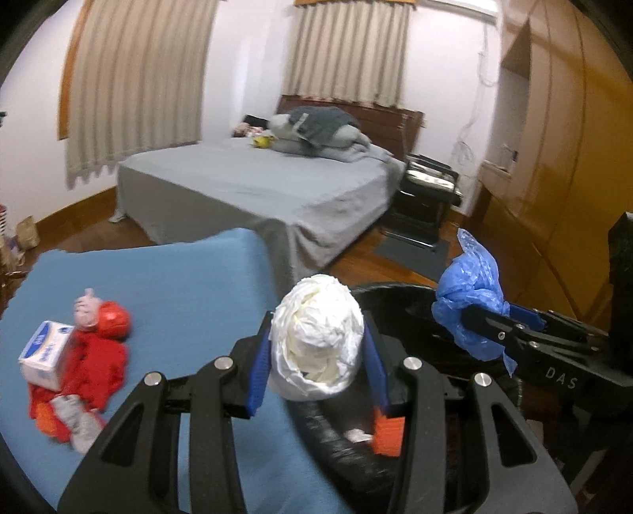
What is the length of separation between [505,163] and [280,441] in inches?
90.34

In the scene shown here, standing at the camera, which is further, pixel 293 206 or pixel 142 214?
pixel 142 214

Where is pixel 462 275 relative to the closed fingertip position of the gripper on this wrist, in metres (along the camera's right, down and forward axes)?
(0.099, -0.023, 0.015)

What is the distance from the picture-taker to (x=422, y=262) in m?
1.50

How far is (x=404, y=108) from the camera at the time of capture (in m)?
2.02

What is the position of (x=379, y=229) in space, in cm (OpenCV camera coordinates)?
(46.6, -22.9, 182.6)

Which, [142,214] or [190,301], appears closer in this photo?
[190,301]

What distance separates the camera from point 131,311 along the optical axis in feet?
0.87

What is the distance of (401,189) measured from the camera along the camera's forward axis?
158.6 cm

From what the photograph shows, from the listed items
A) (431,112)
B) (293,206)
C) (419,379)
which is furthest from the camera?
(431,112)

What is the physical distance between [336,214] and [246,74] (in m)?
2.82

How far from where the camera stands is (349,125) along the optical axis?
1.60 metres

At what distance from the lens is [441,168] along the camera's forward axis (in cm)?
135.2

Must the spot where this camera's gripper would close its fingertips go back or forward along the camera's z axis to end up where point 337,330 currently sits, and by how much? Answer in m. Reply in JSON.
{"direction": "back", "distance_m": 0.032}

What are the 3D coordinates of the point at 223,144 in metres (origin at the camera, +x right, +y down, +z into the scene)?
(-0.834, -1.005, 1.849)

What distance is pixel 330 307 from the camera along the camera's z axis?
0.10 m

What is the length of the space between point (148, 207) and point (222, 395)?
5.040ft

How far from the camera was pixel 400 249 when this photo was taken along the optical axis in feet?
5.28

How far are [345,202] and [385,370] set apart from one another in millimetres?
1095

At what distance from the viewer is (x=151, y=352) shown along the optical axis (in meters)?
0.23

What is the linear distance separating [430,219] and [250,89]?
2801mm

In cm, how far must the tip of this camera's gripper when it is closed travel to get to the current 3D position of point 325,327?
3.4

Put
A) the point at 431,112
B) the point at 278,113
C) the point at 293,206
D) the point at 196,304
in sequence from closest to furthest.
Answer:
1. the point at 196,304
2. the point at 293,206
3. the point at 431,112
4. the point at 278,113

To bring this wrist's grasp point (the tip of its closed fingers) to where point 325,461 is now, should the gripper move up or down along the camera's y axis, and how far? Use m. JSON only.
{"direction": "down", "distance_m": 0.139}

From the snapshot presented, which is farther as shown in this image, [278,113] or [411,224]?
[278,113]

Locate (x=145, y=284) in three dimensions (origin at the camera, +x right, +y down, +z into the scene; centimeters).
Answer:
(-27.6, 4.1, 31.6)

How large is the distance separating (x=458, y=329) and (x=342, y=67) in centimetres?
285.5
